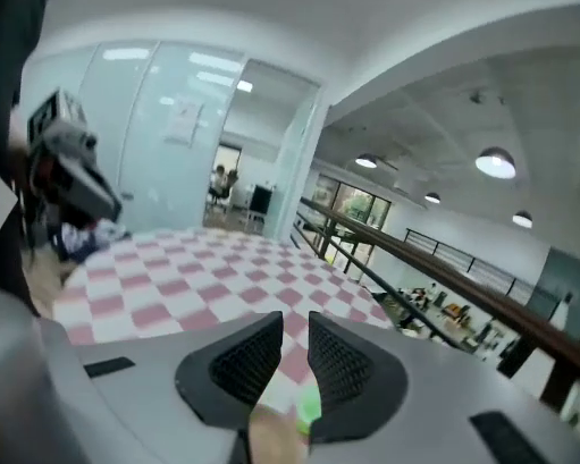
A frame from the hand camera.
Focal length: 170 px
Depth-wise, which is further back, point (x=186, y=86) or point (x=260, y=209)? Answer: Point (x=260, y=209).
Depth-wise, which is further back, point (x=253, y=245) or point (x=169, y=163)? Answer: Point (x=169, y=163).
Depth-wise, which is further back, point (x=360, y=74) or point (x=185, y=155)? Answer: Point (x=185, y=155).
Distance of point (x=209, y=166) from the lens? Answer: Around 5 ft.
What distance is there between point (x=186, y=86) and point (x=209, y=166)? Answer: Around 3 ft.
